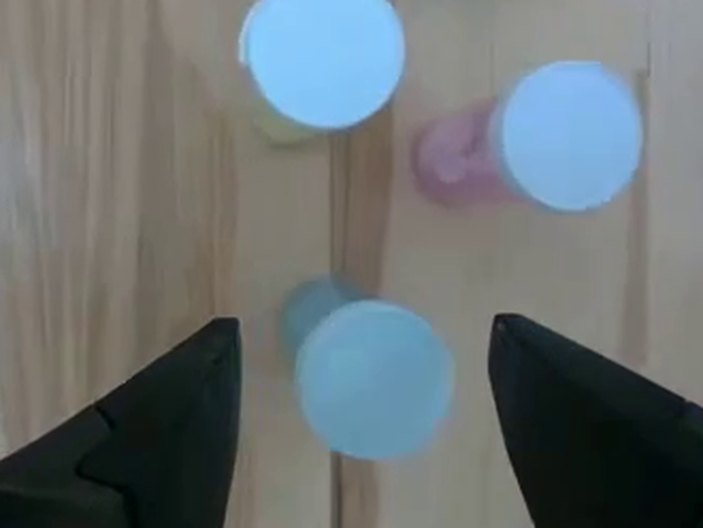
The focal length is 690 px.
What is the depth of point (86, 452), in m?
0.064
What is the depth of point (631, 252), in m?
0.185
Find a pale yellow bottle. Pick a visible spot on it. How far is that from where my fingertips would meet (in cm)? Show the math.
Where the fingertips would meet: pixel (366, 349), depth ~ 11.0 cm
Pale yellow bottle: pixel (322, 33), depth ~ 11.1 cm
Ahead = object depth - fingertip depth = 11.1 - 11.0 = 0.1 cm
Right of the fingertips ~ -0.7 cm
Down from the fingertips ~ -5.0 cm
Distance = sqrt(ahead**2 + right**2 + down**2) = sqrt(0.1**2 + (-0.7)**2 + (-5.0)**2) = 5.0 cm
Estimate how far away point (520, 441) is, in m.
0.094
